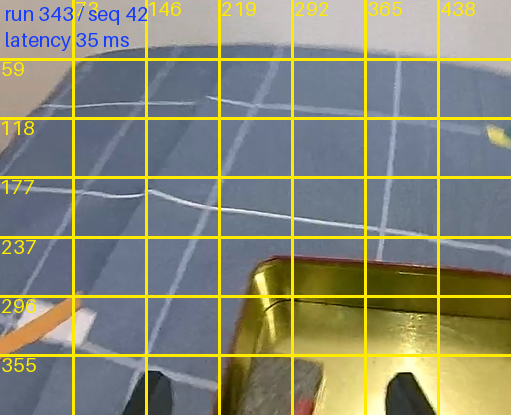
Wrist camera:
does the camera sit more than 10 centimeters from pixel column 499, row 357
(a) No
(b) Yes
(b)
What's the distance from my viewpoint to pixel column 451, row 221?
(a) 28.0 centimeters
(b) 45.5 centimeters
(a)
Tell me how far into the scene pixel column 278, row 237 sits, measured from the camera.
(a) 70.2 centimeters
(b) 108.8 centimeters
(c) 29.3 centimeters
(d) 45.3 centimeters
(c)
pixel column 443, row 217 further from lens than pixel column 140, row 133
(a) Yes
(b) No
(b)
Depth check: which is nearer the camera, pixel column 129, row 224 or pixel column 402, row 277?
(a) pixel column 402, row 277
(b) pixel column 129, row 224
(a)
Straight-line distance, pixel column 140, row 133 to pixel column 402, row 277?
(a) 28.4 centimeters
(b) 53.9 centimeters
(a)
